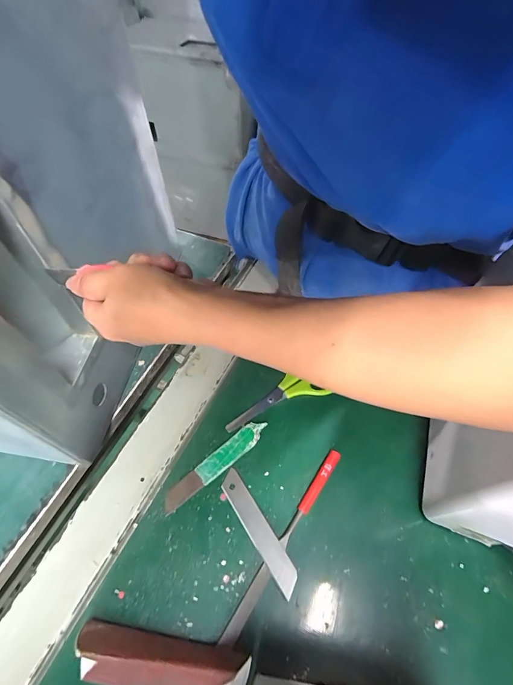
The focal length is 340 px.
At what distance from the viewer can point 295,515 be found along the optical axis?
286 mm

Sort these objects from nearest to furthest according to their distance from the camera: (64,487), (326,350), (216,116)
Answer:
(326,350)
(64,487)
(216,116)

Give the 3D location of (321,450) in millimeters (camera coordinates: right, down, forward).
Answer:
(61, 102, 318)

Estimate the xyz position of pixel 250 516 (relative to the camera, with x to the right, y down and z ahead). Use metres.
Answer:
(-0.005, 0.148, 0.286)

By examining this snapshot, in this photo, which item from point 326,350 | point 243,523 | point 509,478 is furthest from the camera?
point 243,523

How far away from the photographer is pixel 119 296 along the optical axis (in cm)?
19.3

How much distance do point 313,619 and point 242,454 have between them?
13.1 centimetres

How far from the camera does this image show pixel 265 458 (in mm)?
313

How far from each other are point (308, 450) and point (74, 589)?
0.703ft

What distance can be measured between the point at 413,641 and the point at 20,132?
423 millimetres

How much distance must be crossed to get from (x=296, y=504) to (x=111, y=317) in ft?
0.71

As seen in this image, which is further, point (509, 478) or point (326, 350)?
point (509, 478)

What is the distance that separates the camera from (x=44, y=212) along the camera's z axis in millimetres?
222

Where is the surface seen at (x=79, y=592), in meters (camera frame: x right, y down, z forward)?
(-0.133, 0.189, 0.254)

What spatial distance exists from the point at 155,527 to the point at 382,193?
303mm

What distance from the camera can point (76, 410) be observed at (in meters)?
0.28

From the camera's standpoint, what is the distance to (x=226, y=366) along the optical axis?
1.177ft

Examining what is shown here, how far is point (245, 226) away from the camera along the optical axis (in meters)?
0.40

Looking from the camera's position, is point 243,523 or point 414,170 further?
point 243,523

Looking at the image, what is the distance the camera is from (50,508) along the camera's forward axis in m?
0.31

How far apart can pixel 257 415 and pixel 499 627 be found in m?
0.24

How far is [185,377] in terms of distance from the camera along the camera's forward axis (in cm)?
35.2

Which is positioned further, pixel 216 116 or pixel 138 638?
pixel 216 116
